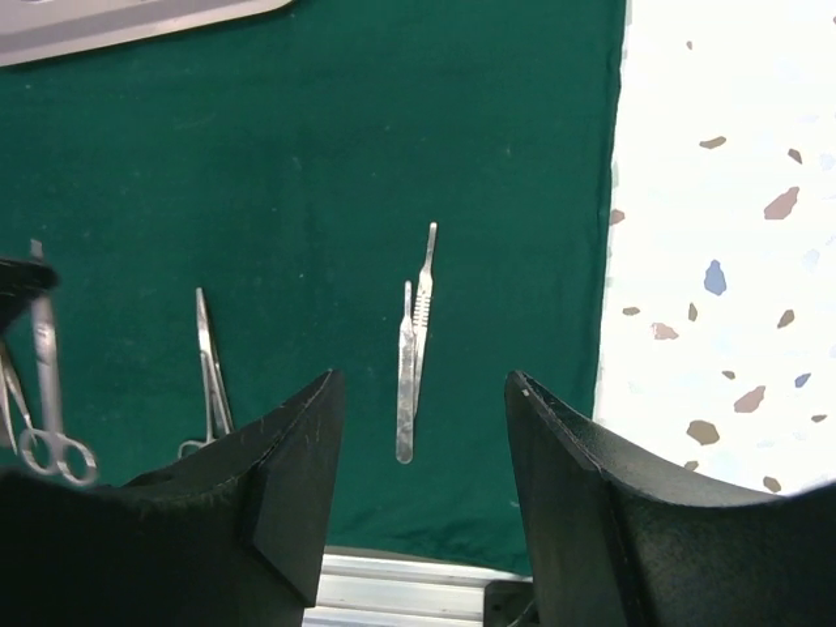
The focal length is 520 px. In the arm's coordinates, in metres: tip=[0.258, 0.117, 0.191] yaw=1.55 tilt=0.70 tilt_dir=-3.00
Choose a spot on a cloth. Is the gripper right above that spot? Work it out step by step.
Cloth: at (271, 160)
Going straight down, the gripper lands at: (466, 298)
Error right in the image ≈ -0.121 m
Error up in the image ≈ 0.085 m
Image right, in the arm's axes = (cos(yaw), sin(yaw)) = (cos(1.55), sin(1.55)) = (0.021, 1.000)
Image up, in the arm's axes = (-sin(yaw), cos(yaw)) = (-1.000, 0.021)
Move = error right × image right + error up × image up = -0.121 × (0.021, 1.000) + 0.085 × (-1.000, 0.021) = (-0.088, -0.119) m
New position = tip + move = (0.258, 0.117) + (-0.088, -0.119) = (0.170, -0.002) m
Distance to move = √((-0.088)² + (-0.119)²) = 0.148 m
Lined up (within 0.02 m)? 0.148 ≥ 0.02, so no
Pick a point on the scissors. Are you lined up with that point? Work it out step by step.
Scissors: at (218, 417)
Going straight down, the gripper lands at: (466, 298)
Error right in the image ≈ -0.172 m
Error up in the image ≈ -0.088 m
Image right, in the arm's axes = (cos(yaw), sin(yaw)) = (cos(1.55), sin(1.55)) = (0.021, 1.000)
Image up, in the arm's axes = (-sin(yaw), cos(yaw)) = (-1.000, 0.021)
Move = error right × image right + error up × image up = -0.172 × (0.021, 1.000) + (-0.088) × (-1.000, 0.021) = (0.084, -0.174) m
New position = tip + move = (0.258, 0.117) + (0.084, -0.174) = (0.342, -0.057) m
Distance to move = √(0.084² + (-0.174)²) = 0.193 m
Lined up (within 0.02 m)? 0.193 ≥ 0.02, so no
